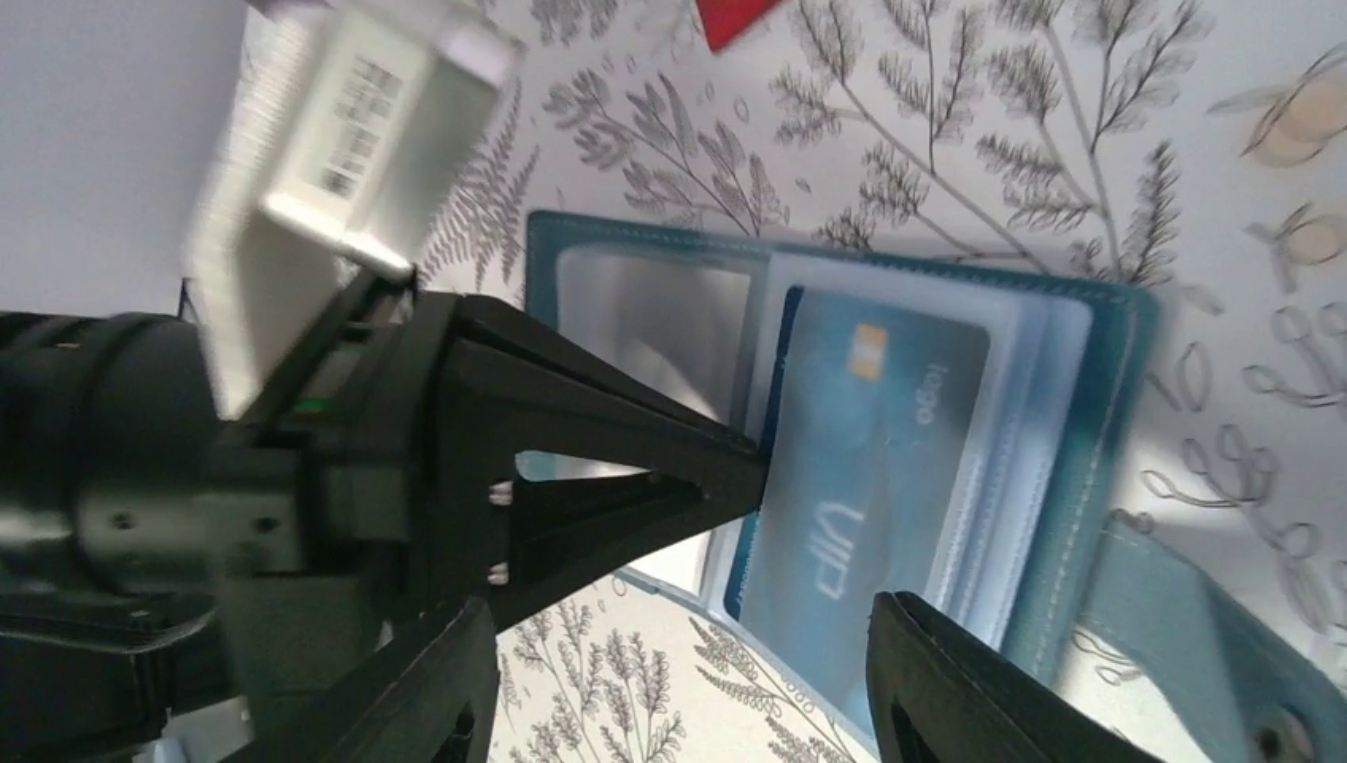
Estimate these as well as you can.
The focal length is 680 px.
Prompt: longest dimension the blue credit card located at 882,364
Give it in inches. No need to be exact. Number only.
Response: 3

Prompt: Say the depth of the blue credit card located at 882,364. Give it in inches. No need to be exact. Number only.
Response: 6

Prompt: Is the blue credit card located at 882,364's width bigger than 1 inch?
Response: Yes

